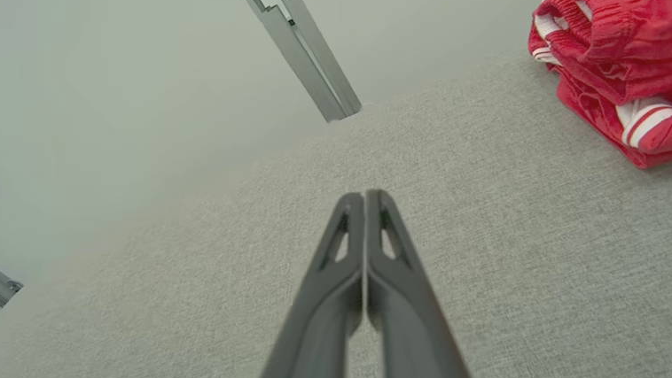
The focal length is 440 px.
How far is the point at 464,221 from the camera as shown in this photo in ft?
0.890

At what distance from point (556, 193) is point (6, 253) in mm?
1280

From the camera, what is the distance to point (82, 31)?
745 mm

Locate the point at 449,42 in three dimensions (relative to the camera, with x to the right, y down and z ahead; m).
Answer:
(0.191, -0.247, 0.724)

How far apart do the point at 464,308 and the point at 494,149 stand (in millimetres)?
128

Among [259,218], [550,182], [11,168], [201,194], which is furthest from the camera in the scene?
[11,168]

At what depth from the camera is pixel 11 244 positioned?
107.7cm

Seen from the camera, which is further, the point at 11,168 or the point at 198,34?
the point at 11,168

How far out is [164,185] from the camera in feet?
3.087

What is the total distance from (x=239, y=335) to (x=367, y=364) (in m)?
0.105

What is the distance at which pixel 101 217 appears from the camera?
1.008 m

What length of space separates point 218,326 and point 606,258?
0.252 metres

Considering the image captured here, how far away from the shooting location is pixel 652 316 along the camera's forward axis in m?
0.184

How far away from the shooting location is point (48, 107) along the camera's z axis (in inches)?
33.10

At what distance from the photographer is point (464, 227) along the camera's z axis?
0.268 meters

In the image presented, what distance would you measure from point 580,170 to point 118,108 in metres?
0.819

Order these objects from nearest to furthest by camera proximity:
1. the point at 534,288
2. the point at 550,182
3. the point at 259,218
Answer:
the point at 534,288
the point at 550,182
the point at 259,218

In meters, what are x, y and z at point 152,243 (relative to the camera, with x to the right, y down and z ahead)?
(-0.203, 0.060, 0.494)

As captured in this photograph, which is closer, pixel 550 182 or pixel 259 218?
pixel 550 182

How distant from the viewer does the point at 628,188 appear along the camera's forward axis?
23.0 cm

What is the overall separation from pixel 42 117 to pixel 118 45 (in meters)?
0.242

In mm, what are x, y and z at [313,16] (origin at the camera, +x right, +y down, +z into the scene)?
(-37, -286, 712)

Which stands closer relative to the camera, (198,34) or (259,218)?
(259,218)
